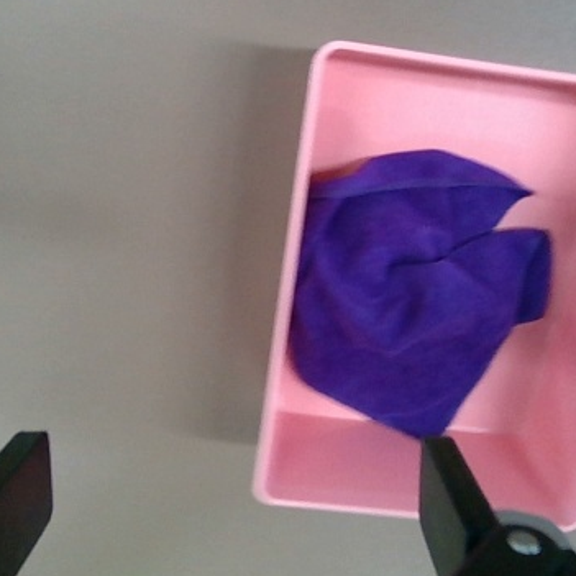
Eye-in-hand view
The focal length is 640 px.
Tell the distance of the fingers tips to the cloth at 414,291. In millimetres, please.
=> 335 millimetres
